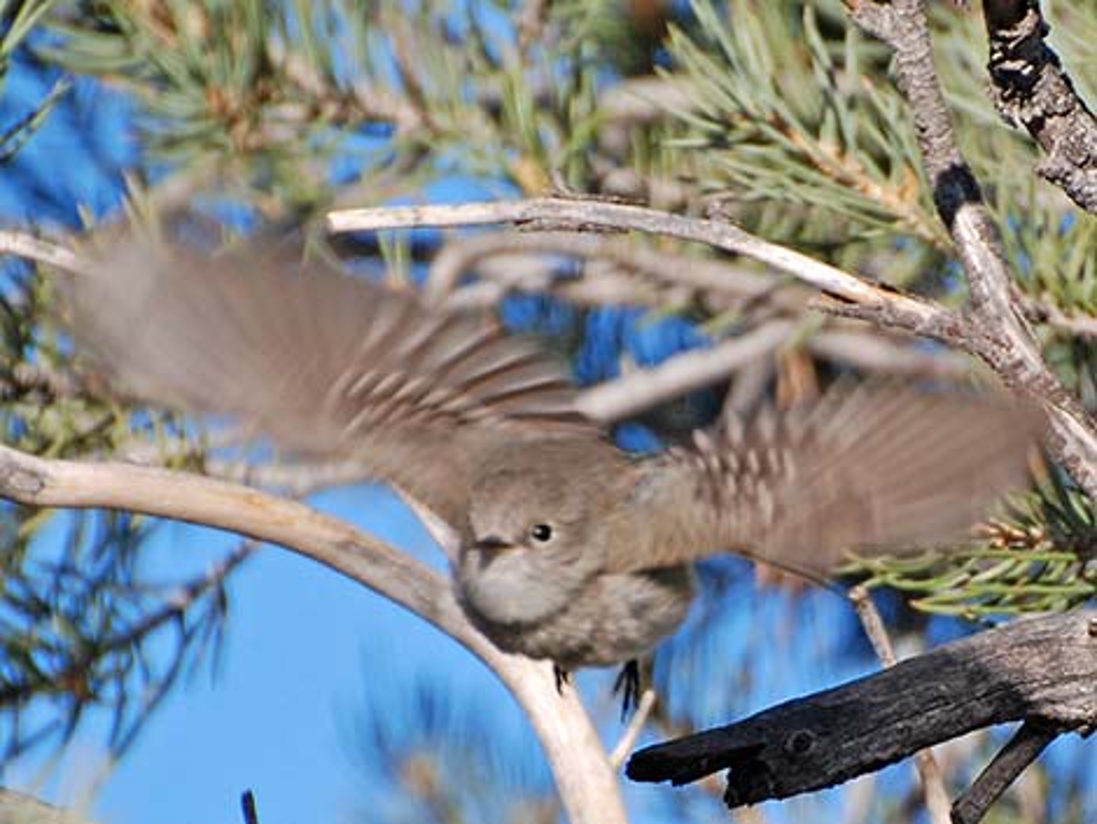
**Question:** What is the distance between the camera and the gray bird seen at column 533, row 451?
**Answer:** The gray bird seen at column 533, row 451 sits about 75.5 cm away.

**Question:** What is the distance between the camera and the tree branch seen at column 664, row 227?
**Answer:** The tree branch seen at column 664, row 227 sits about 58.2 cm away.

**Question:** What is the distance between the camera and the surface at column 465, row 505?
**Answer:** The surface at column 465, row 505 sits about 75.2 cm away.

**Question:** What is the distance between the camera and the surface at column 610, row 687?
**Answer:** The surface at column 610, row 687 sits about 80.6 cm away.

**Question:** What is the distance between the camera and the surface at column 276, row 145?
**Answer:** The surface at column 276, row 145 sits about 79.2 cm away.

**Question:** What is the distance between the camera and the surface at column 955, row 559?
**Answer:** The surface at column 955, row 559 sits about 69.2 cm away.

